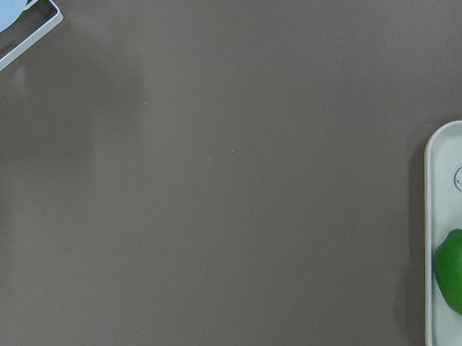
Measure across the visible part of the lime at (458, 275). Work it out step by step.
Actual span ≈ 6.6 cm
Endpoints: (458, 228), (458, 312)
Span in the image = 312 − 228 = 84 px
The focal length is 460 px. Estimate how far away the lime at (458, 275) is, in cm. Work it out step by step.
Distance from the camera = focal length × actual span ÷ span in the image = 460 × 6.6 ÷ 84 = 36.1 cm
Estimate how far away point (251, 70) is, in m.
0.43
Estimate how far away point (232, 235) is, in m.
0.40
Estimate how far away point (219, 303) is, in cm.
39.4
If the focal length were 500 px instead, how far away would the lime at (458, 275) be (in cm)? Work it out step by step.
Distance from the camera = focal length × actual span ÷ span in the image = 500 × 6.6 ÷ 84 = 39.3 cm
